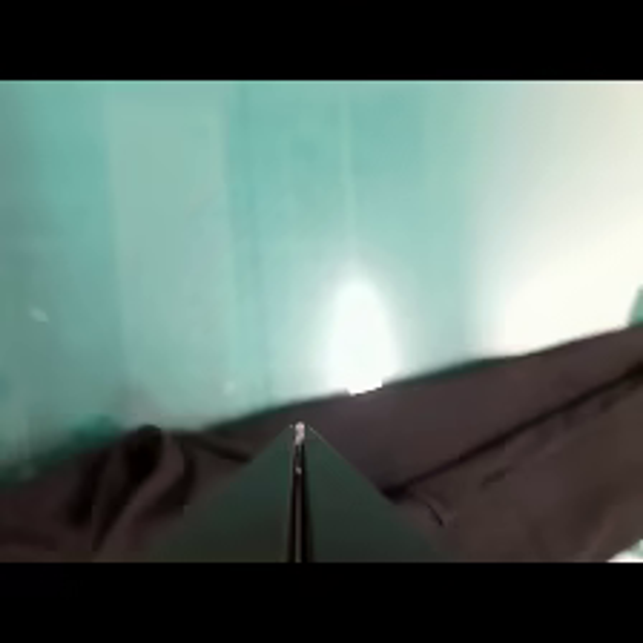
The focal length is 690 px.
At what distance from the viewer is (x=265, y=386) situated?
33.8 cm

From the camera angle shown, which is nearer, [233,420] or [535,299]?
[233,420]

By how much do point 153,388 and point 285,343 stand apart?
0.073m

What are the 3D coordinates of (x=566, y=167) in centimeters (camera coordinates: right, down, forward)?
(18.7, -11.6, 48.4)

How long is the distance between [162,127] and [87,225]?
0.189ft

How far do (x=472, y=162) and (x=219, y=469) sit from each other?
0.248m

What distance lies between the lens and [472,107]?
0.427 metres

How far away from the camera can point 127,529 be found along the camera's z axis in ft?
0.952

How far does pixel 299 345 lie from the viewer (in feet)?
1.149

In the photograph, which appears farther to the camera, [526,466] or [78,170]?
[526,466]

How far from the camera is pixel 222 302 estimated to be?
1.065 ft

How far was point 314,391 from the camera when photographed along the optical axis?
35.4 cm

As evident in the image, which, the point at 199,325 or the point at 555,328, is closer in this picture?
the point at 199,325

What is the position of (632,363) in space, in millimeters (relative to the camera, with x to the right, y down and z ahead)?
(248, 23, 513)

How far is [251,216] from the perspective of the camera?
33.5 centimetres

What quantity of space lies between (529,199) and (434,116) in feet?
0.320

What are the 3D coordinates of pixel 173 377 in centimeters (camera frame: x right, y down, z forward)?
(-5.7, 2.0, 31.0)

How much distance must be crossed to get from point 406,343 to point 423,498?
8.8cm

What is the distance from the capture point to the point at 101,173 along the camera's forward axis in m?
0.292

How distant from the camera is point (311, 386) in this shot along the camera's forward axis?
0.354 m

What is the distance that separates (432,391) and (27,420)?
222 millimetres
